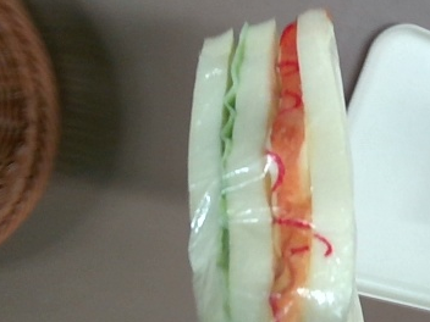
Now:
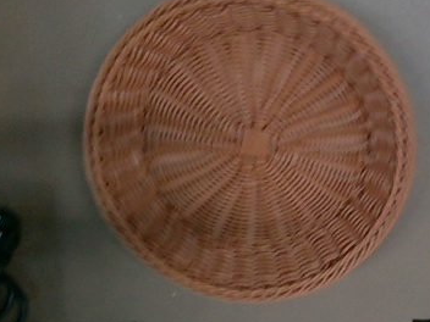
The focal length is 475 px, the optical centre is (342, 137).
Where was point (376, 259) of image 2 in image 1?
[14, 269]
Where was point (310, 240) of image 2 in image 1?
out of view
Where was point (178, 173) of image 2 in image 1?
out of view
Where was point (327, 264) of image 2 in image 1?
out of view
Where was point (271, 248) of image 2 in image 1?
out of view
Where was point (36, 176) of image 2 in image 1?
out of view
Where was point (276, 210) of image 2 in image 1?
out of view
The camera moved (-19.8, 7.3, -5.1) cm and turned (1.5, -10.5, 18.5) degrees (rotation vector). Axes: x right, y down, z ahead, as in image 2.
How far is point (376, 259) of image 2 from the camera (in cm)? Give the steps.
In image 1: (14, 269)
Lens distortion: small
With the camera's turn undone = (14, 269) rotated by (-1.5, 10.5, -18.5) degrees = (179, 346)
Shift in x = 179 - 376 = -197 px
Pixels from centre = 179 - 342 = -163 px
Depth = (focal length × move right - pixels from centre × move ahead) / shift = (475 × (-19.8) - (-163) × (-5.1)) / (-197) = (-9405 - 831.3) / (-197) = -10236.3 / (-197) = 52.0 cm
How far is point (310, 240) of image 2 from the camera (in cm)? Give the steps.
In image 1: out of view, so can't triangulate
Depth by eye ≈ 48.5 cm
